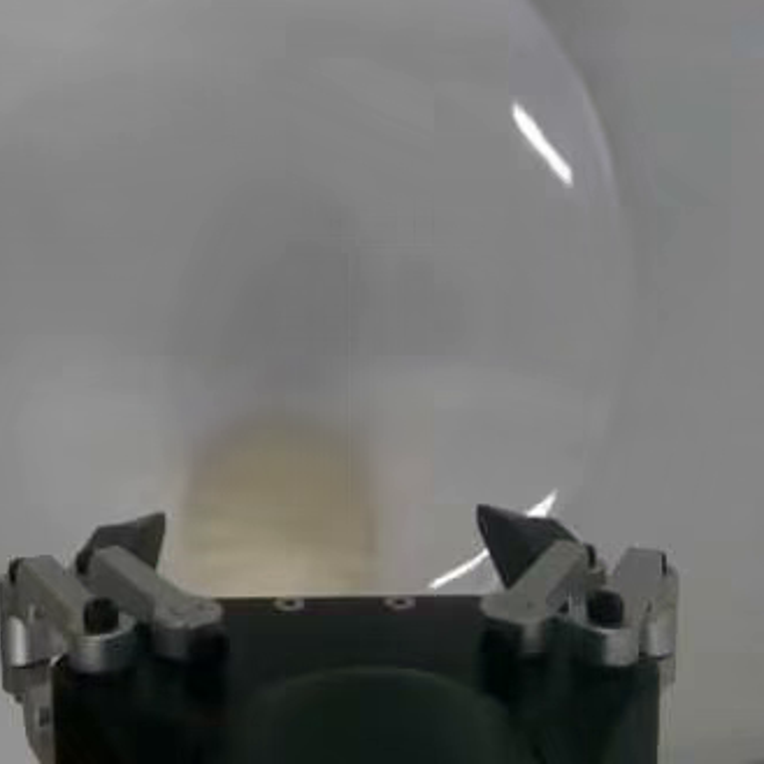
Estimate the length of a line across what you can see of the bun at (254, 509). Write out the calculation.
Real size ≈ 8.6 cm
Edges: (175, 509), (375, 509)
Apparent size = 375 − 175 = 200 px
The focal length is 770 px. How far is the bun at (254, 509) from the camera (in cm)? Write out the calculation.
Depth = focal length × real size ÷ apparent size = 770 × 8.6 ÷ 200 = 33.1 cm
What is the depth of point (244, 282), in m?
0.307
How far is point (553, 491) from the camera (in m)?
0.342
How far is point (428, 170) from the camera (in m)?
0.318
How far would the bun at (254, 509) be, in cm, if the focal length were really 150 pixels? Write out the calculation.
Depth = focal length × real size ÷ apparent size = 150 × 8.6 ÷ 200 = 6.5 cm
